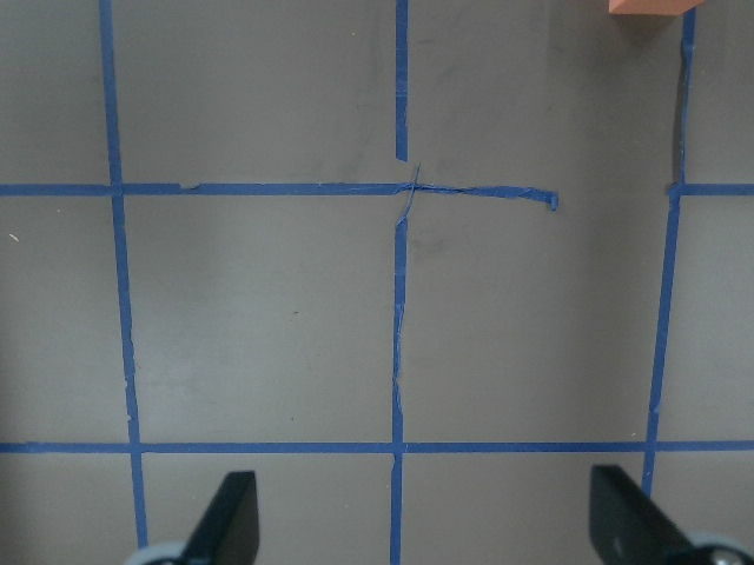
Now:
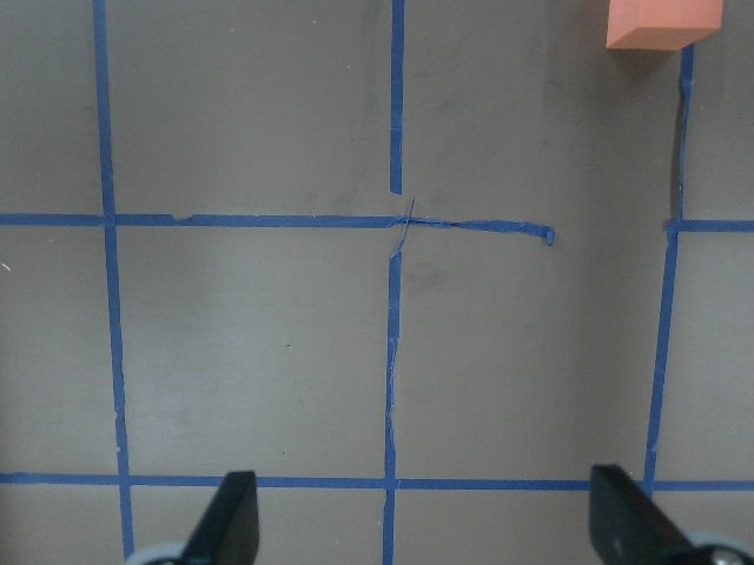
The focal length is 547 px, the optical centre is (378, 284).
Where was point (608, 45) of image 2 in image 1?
[610, 10]
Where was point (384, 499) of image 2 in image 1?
[392, 463]
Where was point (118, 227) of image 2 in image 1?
[125, 197]
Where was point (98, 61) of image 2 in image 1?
[103, 29]
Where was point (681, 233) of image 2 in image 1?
[683, 197]
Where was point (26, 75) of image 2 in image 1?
[31, 44]
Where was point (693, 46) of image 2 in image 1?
[694, 10]
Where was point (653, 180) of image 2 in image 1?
[655, 144]
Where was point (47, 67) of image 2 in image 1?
[52, 36]
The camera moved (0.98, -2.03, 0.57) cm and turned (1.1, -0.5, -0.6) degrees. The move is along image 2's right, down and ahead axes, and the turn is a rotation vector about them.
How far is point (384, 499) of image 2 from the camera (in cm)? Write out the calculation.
In image 1: (392, 463)
Lens distortion: small
Without the rotation = (392, 463) rotated by (-1.1, 0.5, 0.6) degrees = (395, 475)
Disparity in y = 475 - 499 = -24 px
Pixels from centre = 475 - 284 = 191 px
Depth = (focal length * move down - pixels from centre * move ahead) / disparity = (547 * (-2.03) - 191 * 0.57) / (-24) = (-1110.41 - 108.87) / (-24) = -1219.28 / (-24) = 50.8 cm
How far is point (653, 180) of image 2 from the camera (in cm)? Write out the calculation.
In image 1: (655, 144)
Lens distortion: small
Without the rotation = (655, 144) rotated by (-1.1, 0.5, 0.6) degrees = (661, 157)
Disparity in y = 157 - 180 = -23 px
Pixels from centre = 157 - 284 = -127 px
Depth = (focal length * move down - pixels from centre * move ahead) / disparity = (547 * (-2.03) - (-127) * 0.57) / (-23) = (-1110.41 - (-72.39)) / (-23) = -1038.02 / (-23) = 45.1 cm
